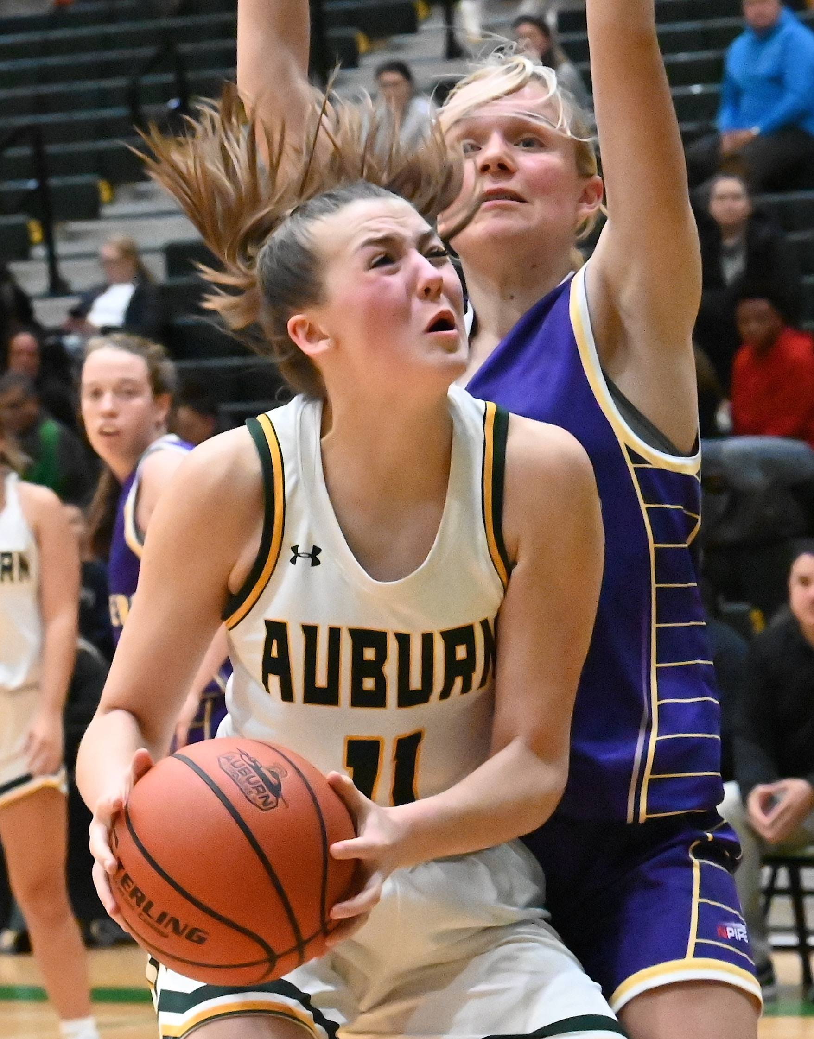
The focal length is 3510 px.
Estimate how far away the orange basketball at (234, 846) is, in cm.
421.1
